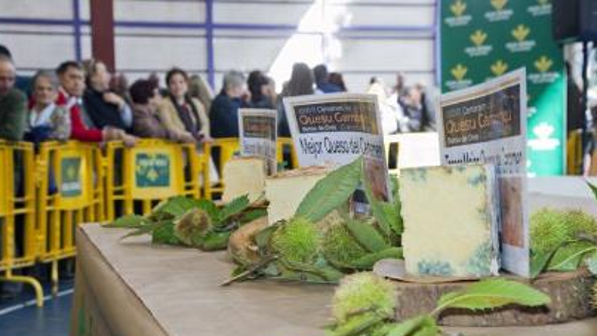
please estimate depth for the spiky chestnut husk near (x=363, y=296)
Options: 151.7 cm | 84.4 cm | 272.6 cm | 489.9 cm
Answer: 151.7 cm
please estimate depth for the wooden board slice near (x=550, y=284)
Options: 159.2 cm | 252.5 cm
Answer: 159.2 cm
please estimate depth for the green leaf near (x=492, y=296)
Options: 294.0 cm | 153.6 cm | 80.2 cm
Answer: 153.6 cm
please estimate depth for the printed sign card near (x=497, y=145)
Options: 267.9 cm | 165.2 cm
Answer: 165.2 cm
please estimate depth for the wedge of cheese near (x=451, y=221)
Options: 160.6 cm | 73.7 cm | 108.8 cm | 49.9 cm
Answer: 160.6 cm
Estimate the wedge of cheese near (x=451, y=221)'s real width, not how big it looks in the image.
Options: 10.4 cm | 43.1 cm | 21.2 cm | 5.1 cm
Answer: 10.4 cm
